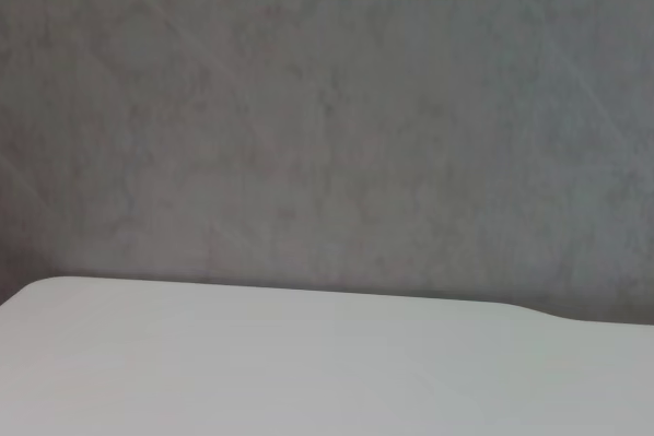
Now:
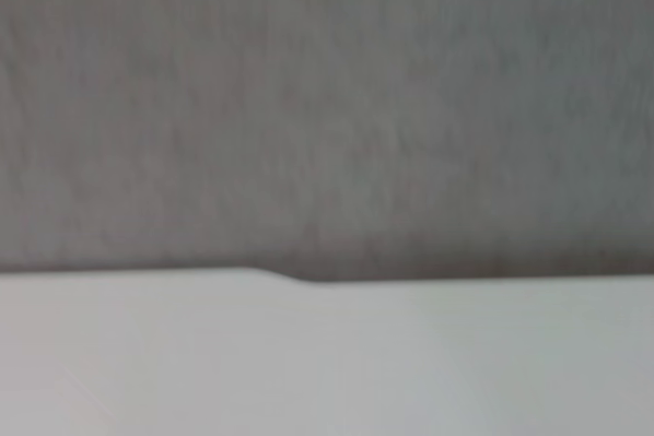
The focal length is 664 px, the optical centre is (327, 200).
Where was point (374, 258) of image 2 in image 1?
[626, 302]
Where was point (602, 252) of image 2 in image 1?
out of view
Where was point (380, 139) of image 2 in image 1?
[637, 181]
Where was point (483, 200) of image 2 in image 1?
out of view
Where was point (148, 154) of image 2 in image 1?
[424, 188]
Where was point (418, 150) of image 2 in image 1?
out of view
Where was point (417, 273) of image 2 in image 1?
out of view
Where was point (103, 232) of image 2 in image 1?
[378, 257]
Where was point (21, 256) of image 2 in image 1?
[310, 274]
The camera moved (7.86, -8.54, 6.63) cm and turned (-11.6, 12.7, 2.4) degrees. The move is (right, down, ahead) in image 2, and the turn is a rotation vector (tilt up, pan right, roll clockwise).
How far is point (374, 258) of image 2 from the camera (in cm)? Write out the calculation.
In image 1: (626, 302)
Lens distortion: small
Without the rotation = (626, 302) rotated by (11.6, -12.7, -2.4) degrees = (461, 155)
Disparity in y = 155 - 258 = -103 px
Pixels from centre = 155 - 200 = -45 px
Depth = (focal length · move down - pixels from centre · move ahead) / disparity = (664 · (-8.54) - (-45) · 6.63) / (-103) = (-5670.56 - (-298.35)) / (-103) = -5372.21 / (-103) = 52.2 cm
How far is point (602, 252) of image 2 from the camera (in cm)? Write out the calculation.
In image 1: out of view, so can't triangulate
Depth by eye ≈ 54.0 cm
